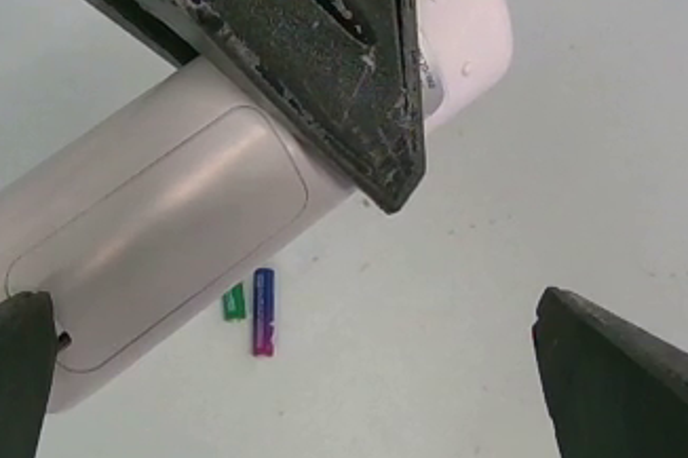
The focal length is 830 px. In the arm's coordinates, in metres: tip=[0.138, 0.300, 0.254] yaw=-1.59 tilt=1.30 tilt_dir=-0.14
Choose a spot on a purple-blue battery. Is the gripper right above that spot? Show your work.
Purple-blue battery: at (271, 319)
Going straight down, the gripper lands at: (80, 446)
Offset right in the image ~ 0.084 m
Offset up in the image ~ 0.063 m
Image right, in the arm's axes = (cos(yaw), sin(yaw)) = (cos(-1.59), sin(-1.59)) = (-0.019, -1.000)
Image up, in the arm's axes = (-sin(yaw), cos(yaw)) = (1.000, -0.019)
Move = offset right * image right + offset up * image up = 0.084 * (-0.019, -1.000) + 0.063 * (1.000, -0.019) = (0.061, -0.085) m
Goal = tip + move = (0.138, 0.300) + (0.061, -0.085) = (0.199, 0.215) m
Distance to move = sqrt(0.061**2 + (-0.085)**2) = 0.105 m
Lined up (within 0.02 m)? 0.105 >= 0.02, so no
